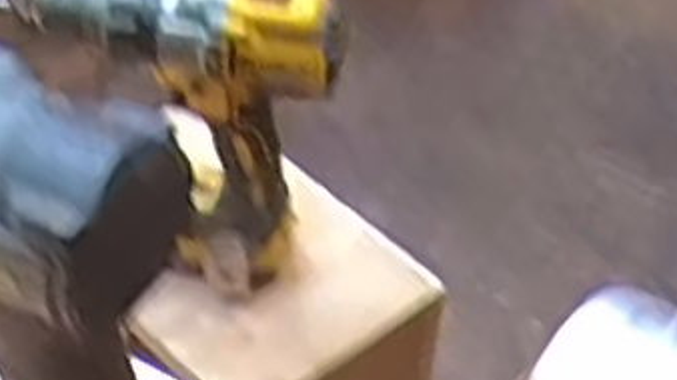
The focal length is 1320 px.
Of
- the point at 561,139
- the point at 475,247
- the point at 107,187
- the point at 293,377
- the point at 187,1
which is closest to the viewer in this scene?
the point at 107,187

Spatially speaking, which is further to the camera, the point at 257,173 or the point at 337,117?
the point at 337,117

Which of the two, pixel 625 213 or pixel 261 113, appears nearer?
pixel 261 113

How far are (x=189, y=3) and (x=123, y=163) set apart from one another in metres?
0.50

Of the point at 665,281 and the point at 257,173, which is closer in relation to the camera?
the point at 257,173

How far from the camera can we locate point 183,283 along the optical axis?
1.00m

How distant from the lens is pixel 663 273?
1.51 metres

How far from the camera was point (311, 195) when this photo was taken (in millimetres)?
1030

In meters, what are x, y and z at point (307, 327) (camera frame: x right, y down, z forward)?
(-0.022, 0.100, 0.969)

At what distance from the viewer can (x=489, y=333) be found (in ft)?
4.57

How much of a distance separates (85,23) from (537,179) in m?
0.83

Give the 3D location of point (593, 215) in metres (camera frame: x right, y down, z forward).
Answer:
(0.299, 0.029, 1.530)

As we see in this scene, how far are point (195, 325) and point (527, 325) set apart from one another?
511 mm

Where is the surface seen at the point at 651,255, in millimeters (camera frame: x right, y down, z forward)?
(365, 76, 1517)

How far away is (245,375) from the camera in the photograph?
0.93 metres

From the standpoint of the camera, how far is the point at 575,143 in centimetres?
161.9

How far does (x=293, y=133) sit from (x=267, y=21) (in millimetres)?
741

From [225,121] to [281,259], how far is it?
0.13 meters

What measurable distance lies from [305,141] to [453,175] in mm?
185

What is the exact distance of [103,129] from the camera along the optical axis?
1.228 ft

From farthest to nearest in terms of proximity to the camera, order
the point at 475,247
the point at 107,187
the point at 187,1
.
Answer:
the point at 475,247
the point at 187,1
the point at 107,187

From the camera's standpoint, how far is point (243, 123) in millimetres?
916

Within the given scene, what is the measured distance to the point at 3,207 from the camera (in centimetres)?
35.4
